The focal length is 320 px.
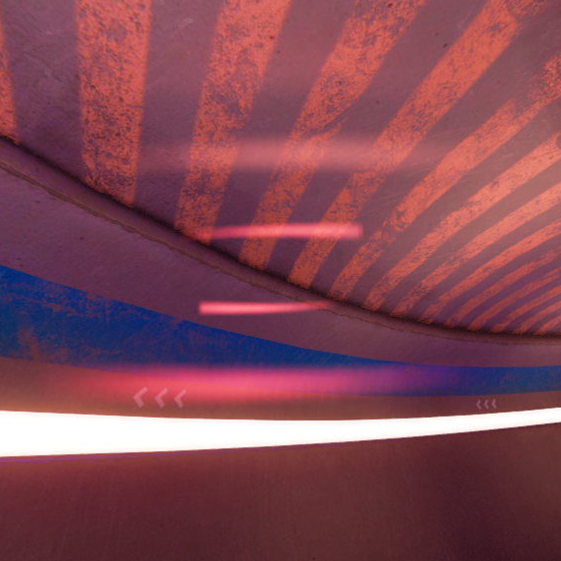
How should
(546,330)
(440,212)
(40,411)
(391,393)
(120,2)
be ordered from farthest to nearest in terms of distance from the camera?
1. (546,330)
2. (391,393)
3. (440,212)
4. (40,411)
5. (120,2)

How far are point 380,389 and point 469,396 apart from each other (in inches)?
242

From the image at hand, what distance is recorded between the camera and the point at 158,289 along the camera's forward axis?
22.2ft

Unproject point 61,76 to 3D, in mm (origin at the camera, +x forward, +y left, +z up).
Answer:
(4212, 3015, 2805)

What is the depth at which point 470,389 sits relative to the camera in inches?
639

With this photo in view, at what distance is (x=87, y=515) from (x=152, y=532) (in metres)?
1.50

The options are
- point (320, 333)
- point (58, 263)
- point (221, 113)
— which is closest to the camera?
point (221, 113)

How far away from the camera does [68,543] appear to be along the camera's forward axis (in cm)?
566

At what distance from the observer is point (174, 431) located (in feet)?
27.3

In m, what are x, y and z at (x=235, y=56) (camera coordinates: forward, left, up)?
(4.48, 0.65, 3.21)

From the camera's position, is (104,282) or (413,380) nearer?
(104,282)

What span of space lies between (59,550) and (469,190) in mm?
10946

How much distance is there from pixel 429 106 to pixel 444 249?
5.09 meters

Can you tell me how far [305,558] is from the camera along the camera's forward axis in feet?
29.4

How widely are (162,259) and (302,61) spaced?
14.0 ft

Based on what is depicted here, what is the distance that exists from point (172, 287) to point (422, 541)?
1269 centimetres

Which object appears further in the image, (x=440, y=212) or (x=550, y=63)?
(x=440, y=212)

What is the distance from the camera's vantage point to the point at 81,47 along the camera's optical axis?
159 inches

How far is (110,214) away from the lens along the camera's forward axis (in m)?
5.49

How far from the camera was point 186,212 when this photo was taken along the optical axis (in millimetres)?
6438

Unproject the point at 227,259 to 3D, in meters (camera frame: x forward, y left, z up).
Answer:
(7.55, 1.28, 0.51)

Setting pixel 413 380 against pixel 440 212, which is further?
pixel 413 380

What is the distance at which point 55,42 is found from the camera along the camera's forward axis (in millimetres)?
3927
